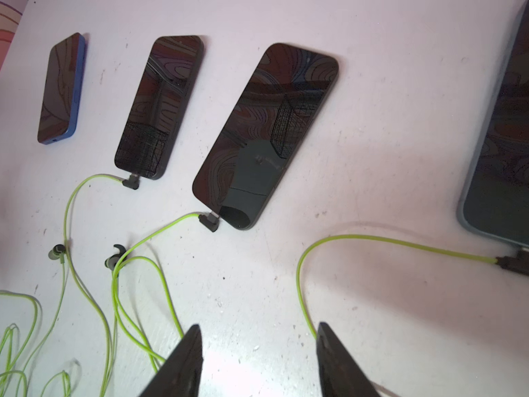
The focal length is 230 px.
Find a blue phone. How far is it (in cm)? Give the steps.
Pixel: (60, 104)
Edge pixels: (55, 141), (70, 36)
Apparent size = sqrt((70 - 55)^2 + (141 - 36)^2) = 106 px
True size: about 15.5 cm
Distance = focal length * true size / apparent size = 230 * 15.5 / 106 = 33.6 cm
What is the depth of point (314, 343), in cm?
15.9
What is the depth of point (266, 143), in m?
0.195
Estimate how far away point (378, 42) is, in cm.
18.2
